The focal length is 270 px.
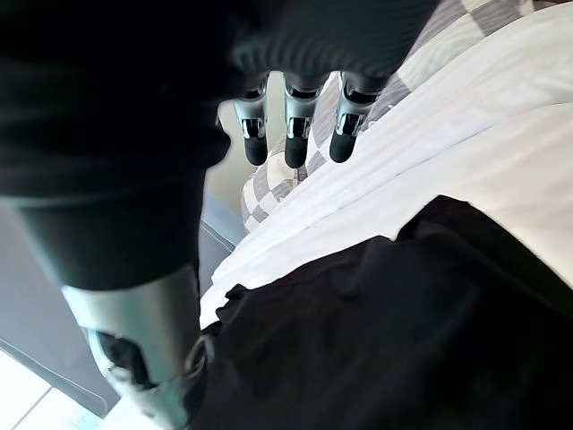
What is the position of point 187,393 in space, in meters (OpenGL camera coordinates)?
(-0.027, -0.050, -0.080)

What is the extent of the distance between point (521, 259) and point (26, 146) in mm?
246

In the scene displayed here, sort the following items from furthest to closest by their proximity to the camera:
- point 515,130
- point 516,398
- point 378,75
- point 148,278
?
1. point 515,130
2. point 516,398
3. point 378,75
4. point 148,278

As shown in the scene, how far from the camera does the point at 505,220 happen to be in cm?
21.7

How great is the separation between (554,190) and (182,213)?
0.904 feet

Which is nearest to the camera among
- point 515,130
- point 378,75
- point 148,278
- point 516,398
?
point 148,278

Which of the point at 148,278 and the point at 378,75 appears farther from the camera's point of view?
the point at 378,75

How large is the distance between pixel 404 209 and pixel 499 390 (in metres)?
0.238

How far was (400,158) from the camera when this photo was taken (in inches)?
17.16

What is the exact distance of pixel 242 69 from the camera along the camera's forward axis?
66mm

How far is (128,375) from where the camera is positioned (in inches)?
2.77

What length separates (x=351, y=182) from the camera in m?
0.516

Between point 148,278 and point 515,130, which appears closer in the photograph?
point 148,278

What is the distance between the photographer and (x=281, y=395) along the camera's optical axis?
0.245 m

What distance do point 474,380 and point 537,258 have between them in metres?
0.091

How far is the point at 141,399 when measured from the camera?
73 millimetres

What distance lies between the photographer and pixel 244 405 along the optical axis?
0.876 feet

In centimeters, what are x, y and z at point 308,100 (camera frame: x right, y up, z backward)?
(1.7, 6.9, -15.1)

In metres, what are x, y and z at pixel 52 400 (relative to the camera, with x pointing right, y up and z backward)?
(-1.256, -0.977, -1.478)

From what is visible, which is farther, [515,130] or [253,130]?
[515,130]

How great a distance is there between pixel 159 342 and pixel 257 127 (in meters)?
0.133

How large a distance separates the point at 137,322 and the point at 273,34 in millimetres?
77

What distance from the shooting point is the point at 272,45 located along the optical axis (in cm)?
6.7
